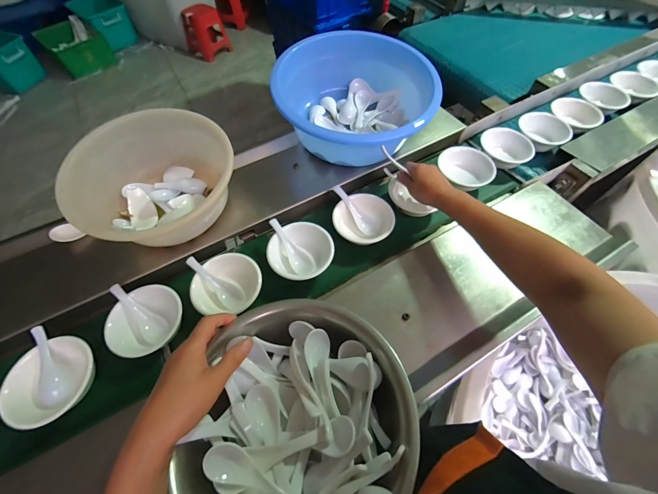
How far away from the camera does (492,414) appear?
761mm

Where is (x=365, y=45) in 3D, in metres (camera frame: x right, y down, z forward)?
(0.078, -0.432, 0.622)

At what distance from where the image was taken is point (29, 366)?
16.30 inches

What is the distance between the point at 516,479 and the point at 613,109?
900 mm

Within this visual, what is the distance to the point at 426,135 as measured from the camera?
0.682 meters

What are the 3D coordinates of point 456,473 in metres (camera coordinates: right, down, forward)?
(0.100, 0.177, 0.228)

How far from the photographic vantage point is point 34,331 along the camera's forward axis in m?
0.428

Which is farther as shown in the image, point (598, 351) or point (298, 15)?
point (298, 15)

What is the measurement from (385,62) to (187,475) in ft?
2.515

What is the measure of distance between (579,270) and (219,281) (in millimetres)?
492

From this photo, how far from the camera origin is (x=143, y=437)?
237 mm

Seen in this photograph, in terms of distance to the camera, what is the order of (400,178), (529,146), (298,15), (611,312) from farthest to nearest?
(298,15) → (529,146) → (400,178) → (611,312)

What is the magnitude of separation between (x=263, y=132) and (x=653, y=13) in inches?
72.56

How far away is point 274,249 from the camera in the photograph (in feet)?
1.695

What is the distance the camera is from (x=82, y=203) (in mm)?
447

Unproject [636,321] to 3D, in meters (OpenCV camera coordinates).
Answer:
(0.274, 0.066, 0.259)

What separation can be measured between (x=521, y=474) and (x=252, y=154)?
2.097 ft

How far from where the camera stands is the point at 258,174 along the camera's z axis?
0.638m

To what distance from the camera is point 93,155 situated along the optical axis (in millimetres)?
494

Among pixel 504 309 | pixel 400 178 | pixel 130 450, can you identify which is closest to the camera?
pixel 130 450

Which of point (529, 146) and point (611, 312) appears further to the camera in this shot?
point (529, 146)

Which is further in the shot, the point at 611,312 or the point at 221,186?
the point at 221,186

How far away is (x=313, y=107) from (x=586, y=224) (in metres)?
0.593
